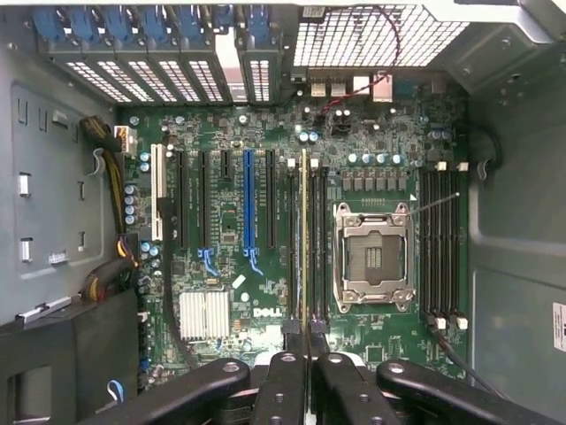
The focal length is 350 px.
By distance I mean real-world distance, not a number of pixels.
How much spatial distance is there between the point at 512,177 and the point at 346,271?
157 mm

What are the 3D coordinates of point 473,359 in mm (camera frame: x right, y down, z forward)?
(181, 135, 326)

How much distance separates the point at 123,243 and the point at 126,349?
0.279 feet

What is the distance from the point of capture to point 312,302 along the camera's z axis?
0.325 m

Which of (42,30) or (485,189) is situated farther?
(485,189)

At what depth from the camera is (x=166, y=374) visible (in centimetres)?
32.5

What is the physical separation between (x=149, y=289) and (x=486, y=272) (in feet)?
1.004

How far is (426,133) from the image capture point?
12.97 inches

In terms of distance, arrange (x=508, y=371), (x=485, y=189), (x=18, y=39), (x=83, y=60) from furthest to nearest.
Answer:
(x=485, y=189)
(x=508, y=371)
(x=83, y=60)
(x=18, y=39)

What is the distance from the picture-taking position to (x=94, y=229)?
282 millimetres

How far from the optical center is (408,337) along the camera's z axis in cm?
33.1

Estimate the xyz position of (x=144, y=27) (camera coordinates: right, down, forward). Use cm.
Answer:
(-8.0, -11.1, 20.2)

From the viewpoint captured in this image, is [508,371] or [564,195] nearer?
[564,195]

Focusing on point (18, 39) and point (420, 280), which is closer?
point (18, 39)

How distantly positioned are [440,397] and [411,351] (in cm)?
27.1

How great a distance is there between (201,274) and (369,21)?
245 mm

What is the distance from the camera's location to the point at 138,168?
322 millimetres

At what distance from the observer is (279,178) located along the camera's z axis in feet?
1.067

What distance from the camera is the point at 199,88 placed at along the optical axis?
278mm

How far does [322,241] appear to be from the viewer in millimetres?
325

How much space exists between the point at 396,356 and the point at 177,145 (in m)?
0.287

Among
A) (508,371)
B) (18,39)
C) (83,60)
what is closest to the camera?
(18,39)

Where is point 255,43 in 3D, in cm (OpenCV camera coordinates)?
(-1.7, -10.7, 21.5)
